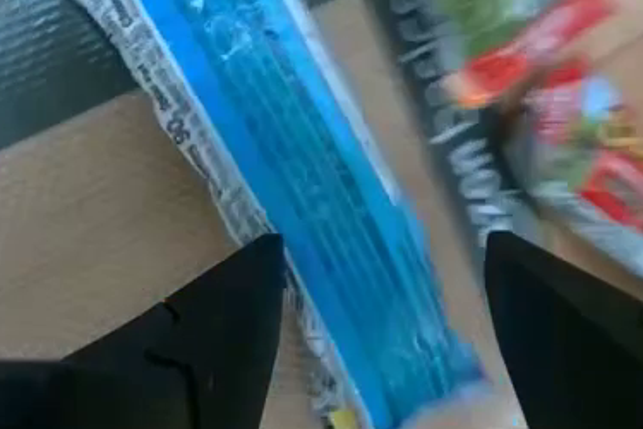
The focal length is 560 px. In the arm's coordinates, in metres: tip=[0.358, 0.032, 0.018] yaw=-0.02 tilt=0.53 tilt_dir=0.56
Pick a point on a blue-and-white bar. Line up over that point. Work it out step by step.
Blue-and-white bar: pixel (271, 184)
Going straight down, the gripper lands at: (386, 259)
Error right in the picture ≈ -0.023 m
Error up in the picture ≈ 0.016 m
Picture right, in the arm's axes = (cos(yaw), sin(yaw)) = (cos(-0.02), sin(-0.02)) = (1.000, -0.020)
Picture up, in the arm's axes = (-sin(yaw), cos(yaw)) = (0.020, 1.000)
Move = error right × picture right + error up × picture up = -0.023 × (1.000, -0.020) + 0.016 × (0.020, 1.000) = (-0.023, 0.016) m
Target = tip + move = (0.358, 0.032) + (-0.023, 0.016) = (0.335, 0.048) m
Length of the move = √((-0.023)² + 0.016²) = 0.028 m
Lined up to begin with (within 0.02 m)? 0.028 ≥ 0.02, so no
